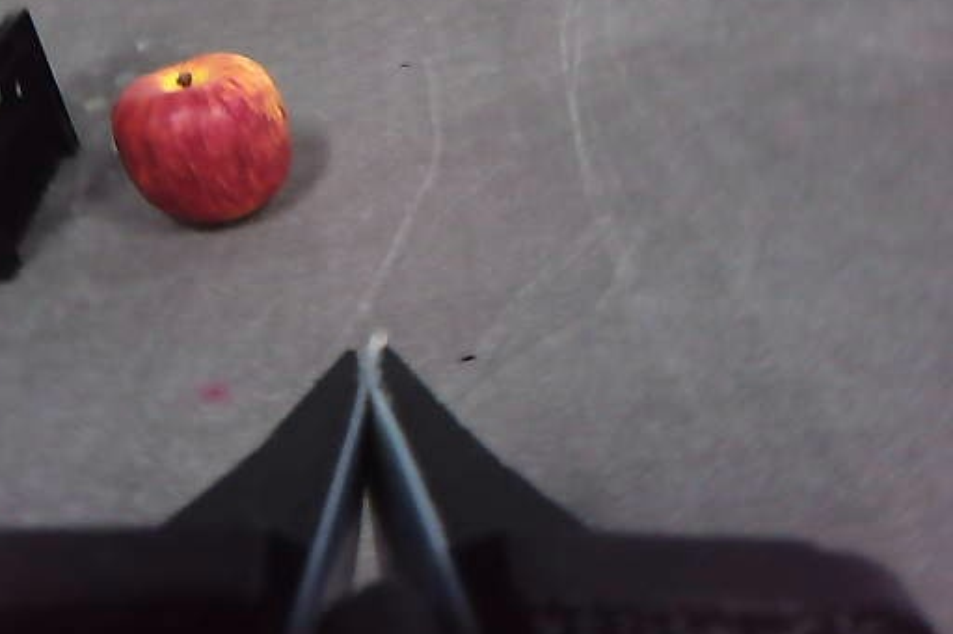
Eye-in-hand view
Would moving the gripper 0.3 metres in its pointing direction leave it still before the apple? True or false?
false

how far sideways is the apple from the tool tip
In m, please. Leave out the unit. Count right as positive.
-0.068

